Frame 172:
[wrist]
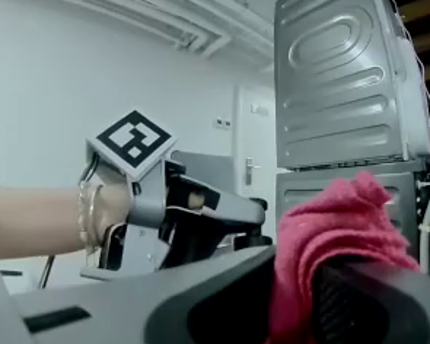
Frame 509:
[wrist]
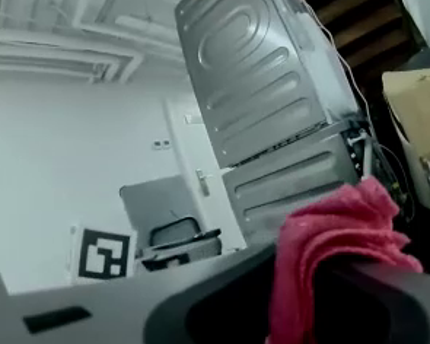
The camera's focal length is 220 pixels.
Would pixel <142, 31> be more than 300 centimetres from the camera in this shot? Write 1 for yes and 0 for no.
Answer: 0
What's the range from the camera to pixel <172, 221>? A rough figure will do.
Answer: About 206 centimetres
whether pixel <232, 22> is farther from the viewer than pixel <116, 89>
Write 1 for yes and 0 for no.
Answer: 0
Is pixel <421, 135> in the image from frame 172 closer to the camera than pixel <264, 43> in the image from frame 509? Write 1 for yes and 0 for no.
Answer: 1
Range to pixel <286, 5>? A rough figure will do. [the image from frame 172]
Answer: About 79 centimetres
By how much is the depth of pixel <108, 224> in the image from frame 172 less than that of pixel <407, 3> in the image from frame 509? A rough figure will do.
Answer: 81 centimetres
